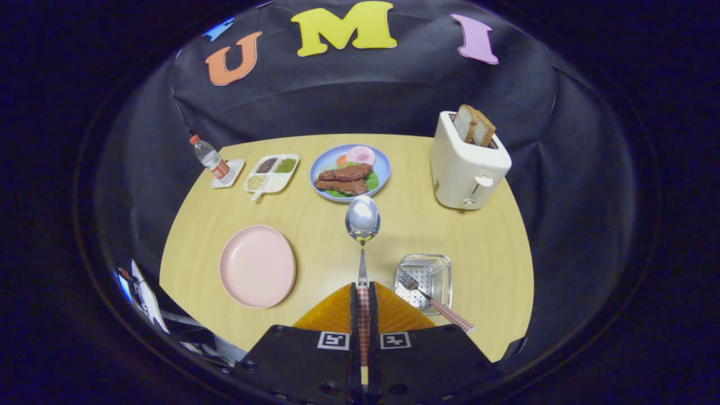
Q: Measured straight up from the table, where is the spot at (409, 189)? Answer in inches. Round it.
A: 0
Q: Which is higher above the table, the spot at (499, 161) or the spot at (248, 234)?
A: spot at (499, 161)
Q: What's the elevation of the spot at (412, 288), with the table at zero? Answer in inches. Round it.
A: 1
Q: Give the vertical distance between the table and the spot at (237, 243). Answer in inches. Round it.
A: 1
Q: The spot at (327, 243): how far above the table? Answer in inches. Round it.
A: 0
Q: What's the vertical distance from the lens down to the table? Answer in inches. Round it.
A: 13
